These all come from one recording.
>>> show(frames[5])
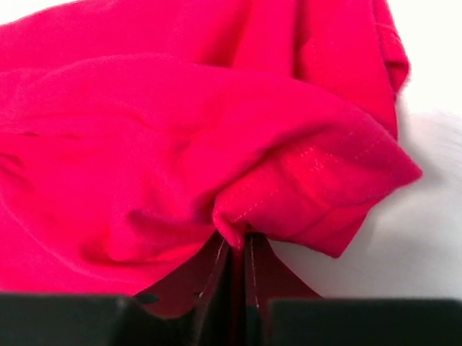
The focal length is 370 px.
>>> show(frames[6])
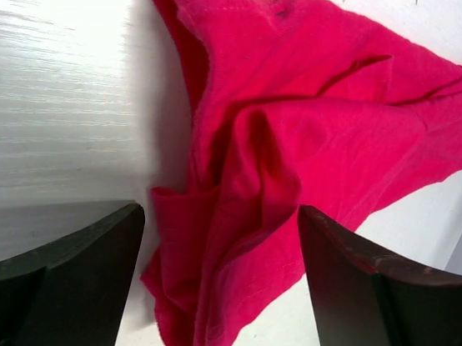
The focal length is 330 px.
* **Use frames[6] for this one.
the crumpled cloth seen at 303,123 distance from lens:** 146 mm
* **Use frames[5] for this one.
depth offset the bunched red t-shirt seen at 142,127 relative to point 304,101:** 24 mm
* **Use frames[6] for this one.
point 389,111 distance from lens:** 207 mm
